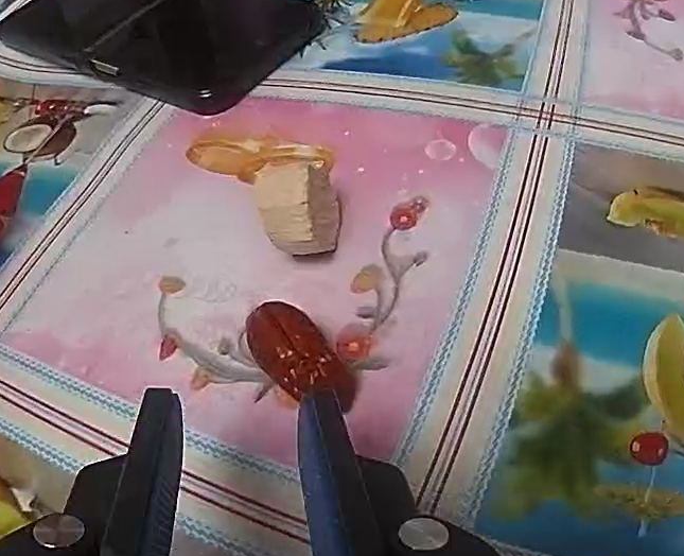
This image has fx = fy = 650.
farther from viewpoint the spot at (204, 400) vs the spot at (62, 24) = the spot at (62, 24)
depth of the spot at (60, 551) = 7.2 centimeters
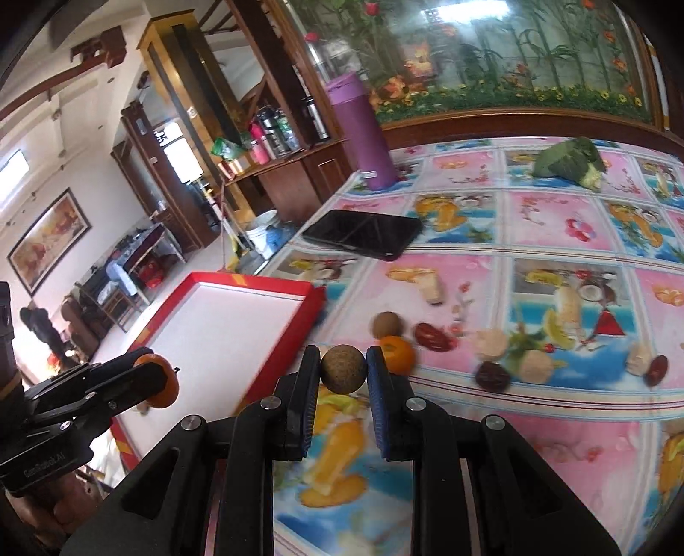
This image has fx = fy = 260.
farther from viewpoint the spot at (268, 439) vs the spot at (320, 158) = the spot at (320, 158)
depth of the spot at (178, 294) = 36.4 centimeters
